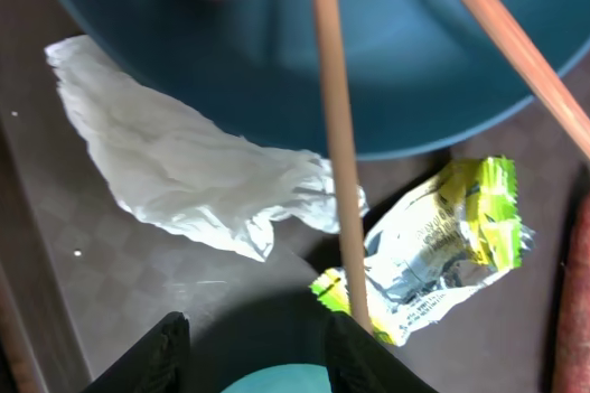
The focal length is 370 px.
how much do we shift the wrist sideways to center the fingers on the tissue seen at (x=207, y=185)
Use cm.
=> left: 1.5 centimetres
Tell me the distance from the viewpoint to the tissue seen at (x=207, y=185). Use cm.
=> 12.7 centimetres
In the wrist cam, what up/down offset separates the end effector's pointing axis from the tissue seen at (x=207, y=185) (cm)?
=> up: 2.2 centimetres
